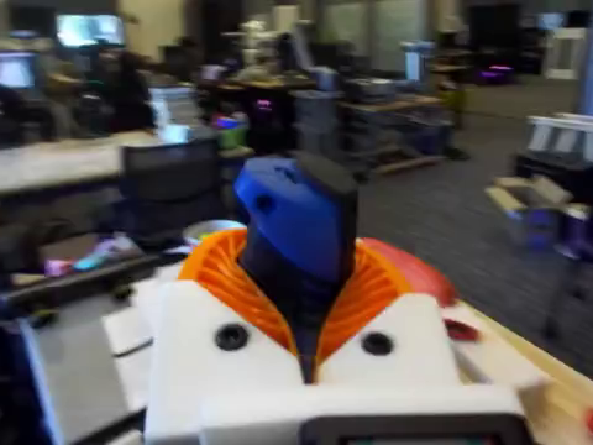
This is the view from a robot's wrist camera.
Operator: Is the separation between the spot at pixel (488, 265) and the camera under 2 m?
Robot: no
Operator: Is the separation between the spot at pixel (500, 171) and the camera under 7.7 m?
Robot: yes
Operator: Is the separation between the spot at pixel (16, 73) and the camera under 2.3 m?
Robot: no
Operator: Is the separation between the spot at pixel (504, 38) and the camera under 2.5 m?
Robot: no
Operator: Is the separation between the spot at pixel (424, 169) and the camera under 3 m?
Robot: no
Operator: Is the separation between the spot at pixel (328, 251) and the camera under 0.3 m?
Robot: yes
